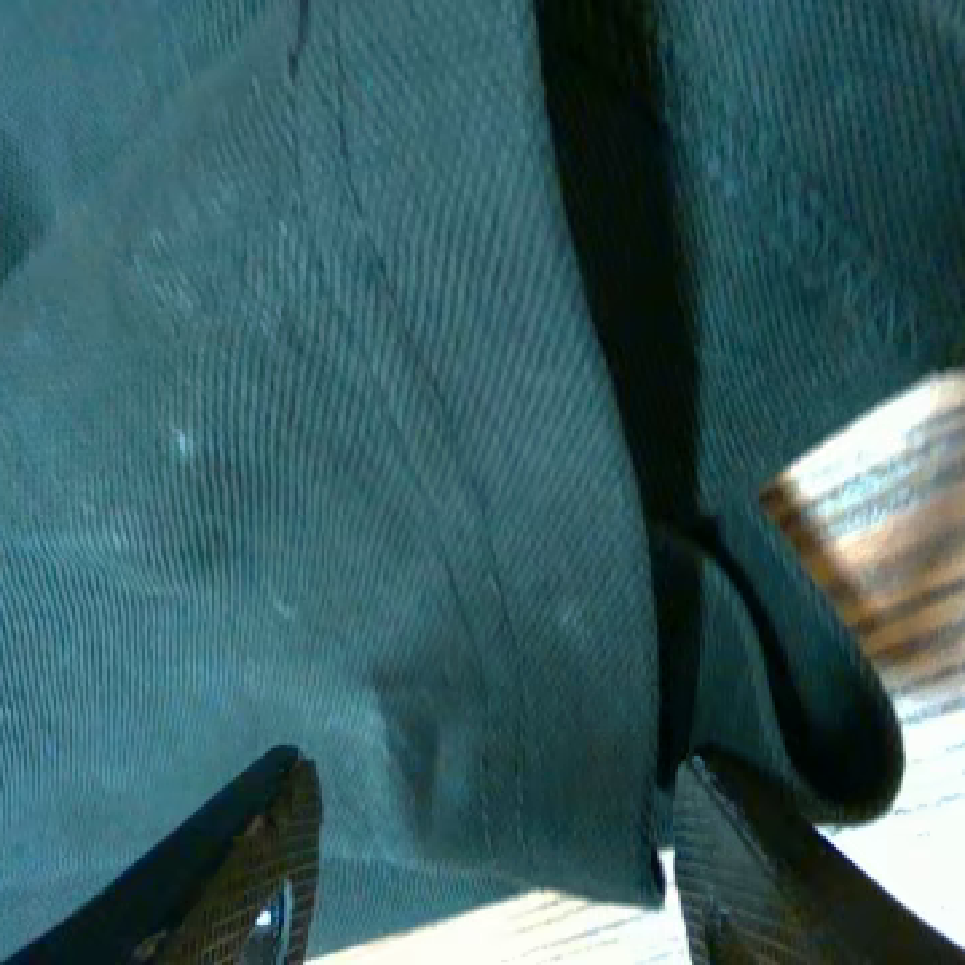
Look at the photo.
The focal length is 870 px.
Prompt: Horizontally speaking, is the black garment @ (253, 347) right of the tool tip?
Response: Nope

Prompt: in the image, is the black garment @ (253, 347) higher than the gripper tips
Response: Yep.

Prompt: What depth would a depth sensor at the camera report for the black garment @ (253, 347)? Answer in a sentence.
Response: From the viewpoint of this photo, the black garment @ (253, 347) is 0.101 metres away.

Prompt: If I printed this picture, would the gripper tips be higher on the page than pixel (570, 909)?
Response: Yep.

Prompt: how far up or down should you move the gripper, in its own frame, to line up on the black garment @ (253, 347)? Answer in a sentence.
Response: In the wrist view, the vertical jog that puts the tool tip in line with the black garment @ (253, 347) is 0.043 metres up.

